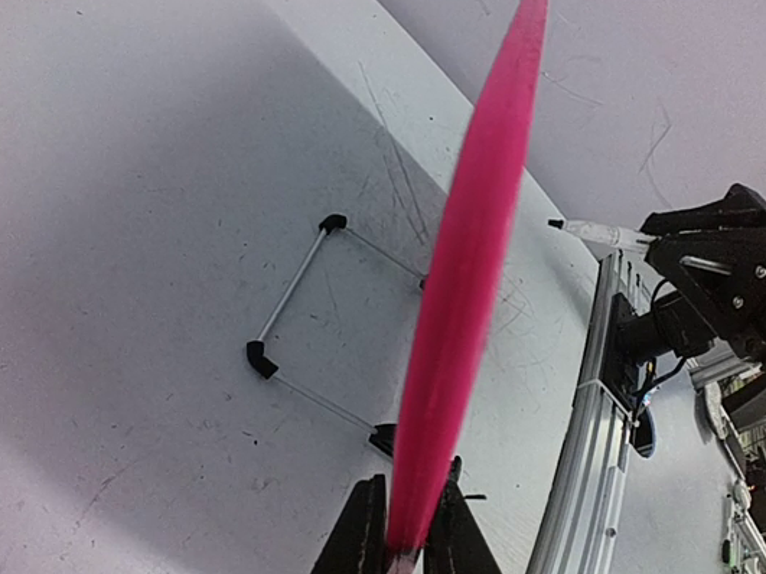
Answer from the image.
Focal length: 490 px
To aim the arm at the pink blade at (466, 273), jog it 0.2 in right and 2.7 in up.
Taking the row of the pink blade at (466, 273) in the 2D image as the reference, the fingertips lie below it.
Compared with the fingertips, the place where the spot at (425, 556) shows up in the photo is lower.
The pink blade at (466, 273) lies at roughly 1.6 in from the camera.
